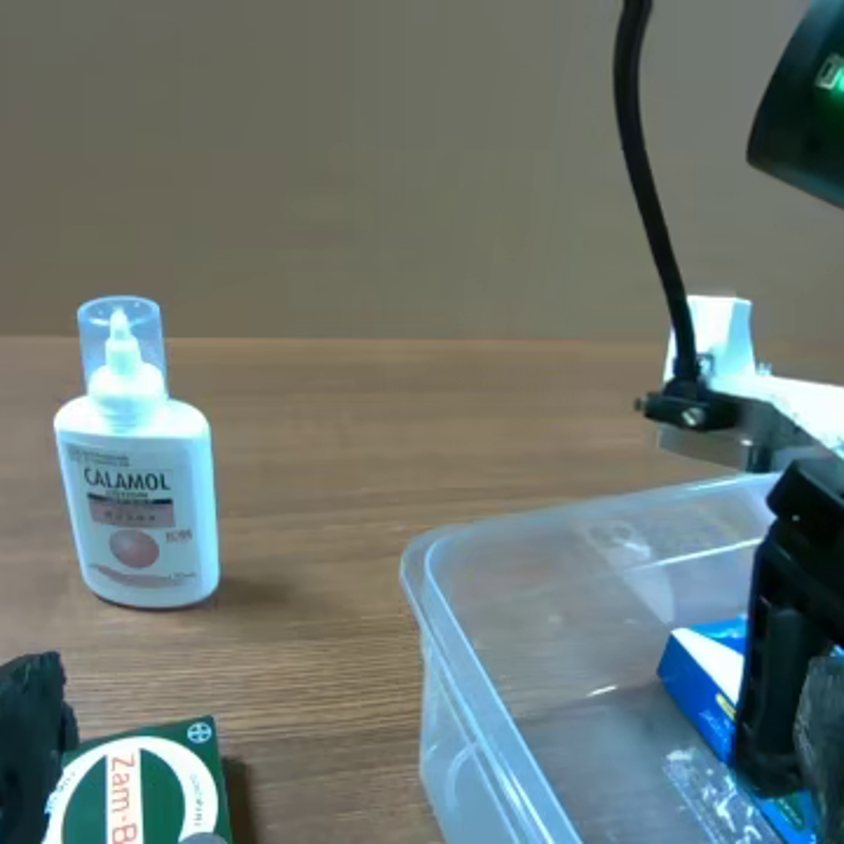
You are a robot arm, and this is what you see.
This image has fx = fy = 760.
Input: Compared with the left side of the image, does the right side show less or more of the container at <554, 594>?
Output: more
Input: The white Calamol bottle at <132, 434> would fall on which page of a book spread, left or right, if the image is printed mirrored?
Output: right
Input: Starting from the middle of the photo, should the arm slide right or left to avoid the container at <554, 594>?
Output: left
